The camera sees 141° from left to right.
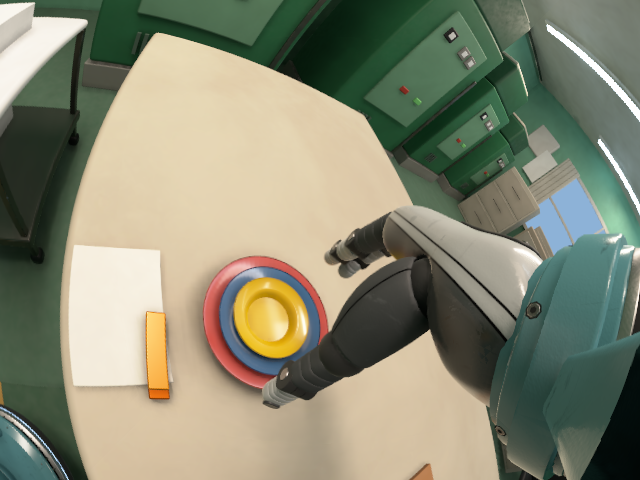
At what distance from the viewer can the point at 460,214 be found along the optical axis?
4379 millimetres

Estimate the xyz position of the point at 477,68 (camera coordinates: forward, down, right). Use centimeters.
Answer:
(179.7, -166.1, 152.6)

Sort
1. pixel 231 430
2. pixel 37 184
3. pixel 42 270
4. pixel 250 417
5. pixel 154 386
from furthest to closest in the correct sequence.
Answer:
1. pixel 42 270
2. pixel 37 184
3. pixel 250 417
4. pixel 231 430
5. pixel 154 386

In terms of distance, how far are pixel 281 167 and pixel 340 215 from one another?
0.152 meters

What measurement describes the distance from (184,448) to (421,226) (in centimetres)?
28.7

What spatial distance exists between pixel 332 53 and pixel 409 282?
2579mm

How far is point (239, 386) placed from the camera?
24.8 centimetres

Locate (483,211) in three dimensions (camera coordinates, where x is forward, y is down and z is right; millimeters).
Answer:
(4064, -520, 2982)

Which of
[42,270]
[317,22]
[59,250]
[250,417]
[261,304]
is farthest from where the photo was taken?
[317,22]

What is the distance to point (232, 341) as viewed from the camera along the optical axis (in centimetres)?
25.0

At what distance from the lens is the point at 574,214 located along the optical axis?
10.842 feet

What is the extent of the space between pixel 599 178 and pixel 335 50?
545.5cm

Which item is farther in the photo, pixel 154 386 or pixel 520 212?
pixel 520 212

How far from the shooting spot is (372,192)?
66.5 cm

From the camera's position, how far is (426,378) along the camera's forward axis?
0.443 m

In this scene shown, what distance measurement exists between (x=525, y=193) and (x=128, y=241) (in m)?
5.001

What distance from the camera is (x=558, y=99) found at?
3.288 metres

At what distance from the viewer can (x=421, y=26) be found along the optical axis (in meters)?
1.387

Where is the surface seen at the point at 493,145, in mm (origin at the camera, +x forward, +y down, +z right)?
(3512, -1603, 2944)

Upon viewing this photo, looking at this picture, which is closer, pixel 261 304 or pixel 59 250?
pixel 261 304

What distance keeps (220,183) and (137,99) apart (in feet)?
0.787

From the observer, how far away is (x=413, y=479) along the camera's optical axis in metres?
0.286

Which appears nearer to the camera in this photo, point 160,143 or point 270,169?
point 160,143
